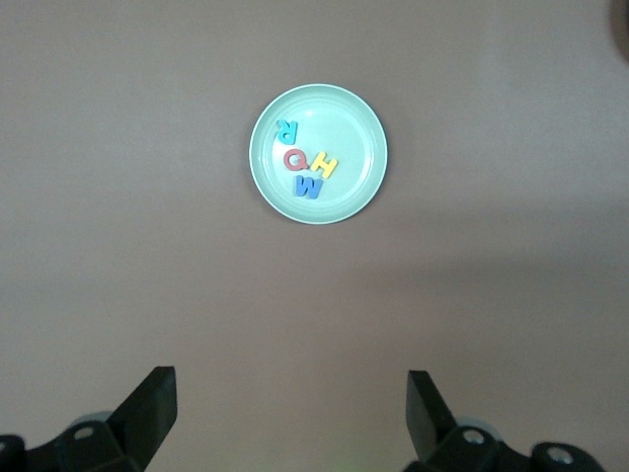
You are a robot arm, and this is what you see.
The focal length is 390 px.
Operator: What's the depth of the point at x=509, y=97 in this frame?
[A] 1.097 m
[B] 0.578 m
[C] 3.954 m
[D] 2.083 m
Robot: [B] 0.578 m
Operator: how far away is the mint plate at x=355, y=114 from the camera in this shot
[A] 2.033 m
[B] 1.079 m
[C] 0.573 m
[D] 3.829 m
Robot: [C] 0.573 m
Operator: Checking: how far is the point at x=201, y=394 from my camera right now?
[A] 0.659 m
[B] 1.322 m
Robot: [A] 0.659 m
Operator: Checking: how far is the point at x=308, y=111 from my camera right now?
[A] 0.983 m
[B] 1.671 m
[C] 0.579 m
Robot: [C] 0.579 m
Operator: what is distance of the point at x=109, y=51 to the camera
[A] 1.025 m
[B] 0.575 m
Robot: [B] 0.575 m
